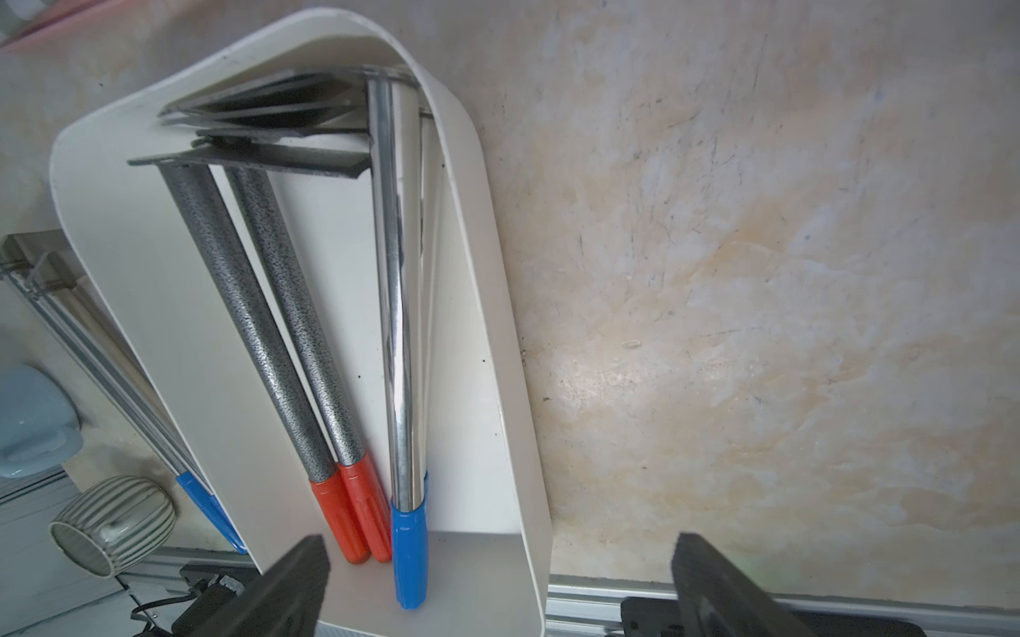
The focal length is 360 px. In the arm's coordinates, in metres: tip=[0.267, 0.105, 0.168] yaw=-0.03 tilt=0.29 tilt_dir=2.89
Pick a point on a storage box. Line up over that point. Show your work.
Storage box: at (490, 532)
Going straight down, the gripper lands at: (574, 321)
Error right in the image ≈ -0.060 m
Error up in the image ≈ -0.199 m
Image right, in the arm's axes = (cos(yaw), sin(yaw)) = (cos(-0.03), sin(-0.03)) = (1.000, -0.030)
Image up, in the arm's axes = (-sin(yaw), cos(yaw)) = (0.030, 1.000)
Move = error right * image right + error up * image up = -0.060 * (1.000, -0.030) + (-0.199) * (0.030, 1.000) = (-0.066, -0.197) m
Goal = tip + move = (0.267, 0.105) + (-0.066, -0.197) = (0.201, -0.092) m
Distance to move = sqrt((-0.066)^2 + (-0.197)^2) = 0.208 m
Lined up already (within 0.02 m)? 0.208 >= 0.02, so no
